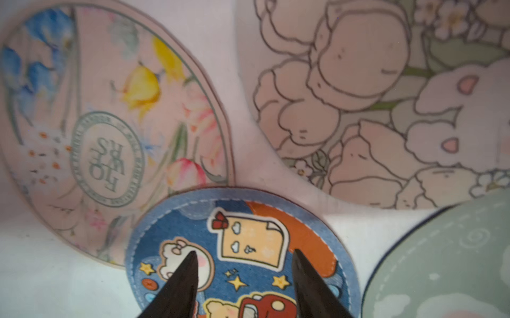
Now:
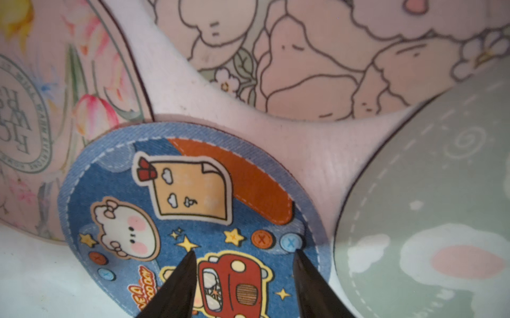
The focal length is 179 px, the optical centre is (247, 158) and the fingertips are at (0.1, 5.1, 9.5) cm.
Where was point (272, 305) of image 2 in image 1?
out of view
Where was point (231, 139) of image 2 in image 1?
[297, 208]
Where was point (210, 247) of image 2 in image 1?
[257, 287]
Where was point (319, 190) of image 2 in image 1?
[359, 255]
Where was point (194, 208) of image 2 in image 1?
[252, 254]
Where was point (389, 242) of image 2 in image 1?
[409, 302]
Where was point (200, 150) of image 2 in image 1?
[269, 212]
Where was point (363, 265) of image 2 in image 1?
[385, 316]
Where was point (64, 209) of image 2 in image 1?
[135, 241]
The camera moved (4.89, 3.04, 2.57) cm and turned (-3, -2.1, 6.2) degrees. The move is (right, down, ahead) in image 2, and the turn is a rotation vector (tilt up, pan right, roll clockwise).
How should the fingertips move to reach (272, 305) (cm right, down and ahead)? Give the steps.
Same point in image 1: out of view, so can't triangulate
Depth by eye: about 13.2 cm
Right of the camera: about 1.9 cm
Down from the camera: about 10.1 cm
Offset = (right, down, depth) - fingertips = (1.9, 10.1, 13.2) - (0.1, 5.1, 9.5) = (1.8, 5.0, 3.7) cm
Between the fingers? no
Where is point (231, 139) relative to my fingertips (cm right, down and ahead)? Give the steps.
Same point in image 1: (297, 208)
Lens distortion: small
Corrected for the turn = (297, 208) rotated by (3, 2.1, -6.2) degrees = (308, 193)
Disparity in x = 308 - 231 = 77 px
Pixels from centre = 308 - 247 = 61 px
Depth = (focal length * move right - pixels from centre * move ahead) / disparity = (179 * 4.89 - 61 * 2.57) / 77 = (875.31 - 156.77) / 77 = 718.54 / 77 = 9.3 cm
Right of the camera = (x - centre x) * depth / focal length = (231 - 247) * 9.3 / 179 = -0.8 cm
Down from the camera = (y - centre y) * depth / focal length = (139 - 158) * 9.3 / 179 = -1.0 cm
Offset = (right, down, depth) - fingertips = (-0.8, -1.0, 9.3) - (0.1, 5.1, 9.5) = (-0.9, -6.1, -0.2) cm
Between the fingers? no
